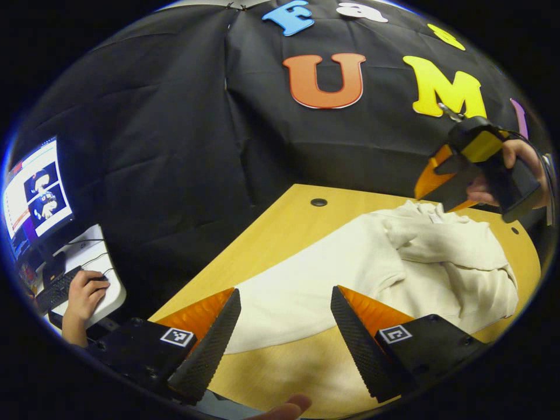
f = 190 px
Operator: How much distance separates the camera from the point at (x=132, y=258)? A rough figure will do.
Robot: About 66 cm.
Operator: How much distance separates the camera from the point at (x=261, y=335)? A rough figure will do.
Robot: About 19 cm.
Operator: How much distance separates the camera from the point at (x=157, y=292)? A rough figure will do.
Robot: About 78 cm.
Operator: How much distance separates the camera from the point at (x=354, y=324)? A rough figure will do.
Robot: About 8 cm.
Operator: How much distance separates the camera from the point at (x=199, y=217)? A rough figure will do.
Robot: About 78 cm.
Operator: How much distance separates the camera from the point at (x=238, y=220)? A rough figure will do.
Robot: About 89 cm.
